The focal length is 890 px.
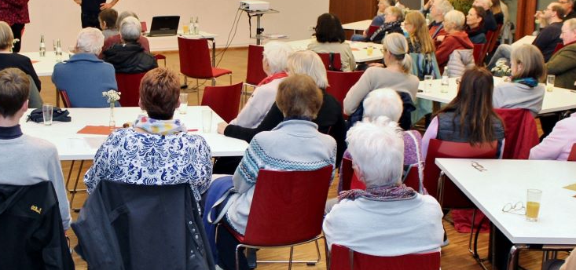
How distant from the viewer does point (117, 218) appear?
3774 millimetres

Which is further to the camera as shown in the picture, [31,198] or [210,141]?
[210,141]

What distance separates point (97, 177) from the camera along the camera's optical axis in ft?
12.6

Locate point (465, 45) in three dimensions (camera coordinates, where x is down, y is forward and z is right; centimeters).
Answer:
(-89, 917, 178)

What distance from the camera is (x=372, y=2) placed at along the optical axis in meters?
15.1

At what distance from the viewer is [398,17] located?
31.9ft

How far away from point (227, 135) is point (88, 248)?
1.71 m

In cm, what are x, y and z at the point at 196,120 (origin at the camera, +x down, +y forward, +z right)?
(-9, 563, -58)

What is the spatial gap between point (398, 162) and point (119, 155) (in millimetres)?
1207

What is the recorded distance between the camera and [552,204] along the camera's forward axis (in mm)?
4151

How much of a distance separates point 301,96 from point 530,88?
2.50 meters

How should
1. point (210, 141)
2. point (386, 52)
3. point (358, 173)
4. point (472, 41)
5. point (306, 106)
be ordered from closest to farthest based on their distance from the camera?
point (358, 173), point (306, 106), point (210, 141), point (386, 52), point (472, 41)

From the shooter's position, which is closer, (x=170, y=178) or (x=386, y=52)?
(x=170, y=178)

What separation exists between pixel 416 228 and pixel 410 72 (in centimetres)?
398

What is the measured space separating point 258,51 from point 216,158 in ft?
9.89

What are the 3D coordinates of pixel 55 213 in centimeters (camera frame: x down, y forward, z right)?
(32, 366, -97)

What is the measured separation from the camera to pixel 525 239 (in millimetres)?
3681

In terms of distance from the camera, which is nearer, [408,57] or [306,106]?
[306,106]

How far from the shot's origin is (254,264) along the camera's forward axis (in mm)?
4883

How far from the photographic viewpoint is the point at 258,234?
4.20 m

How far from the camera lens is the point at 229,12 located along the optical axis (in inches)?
577

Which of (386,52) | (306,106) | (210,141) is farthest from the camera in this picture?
(386,52)

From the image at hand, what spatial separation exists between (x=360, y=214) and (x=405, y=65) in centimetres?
369
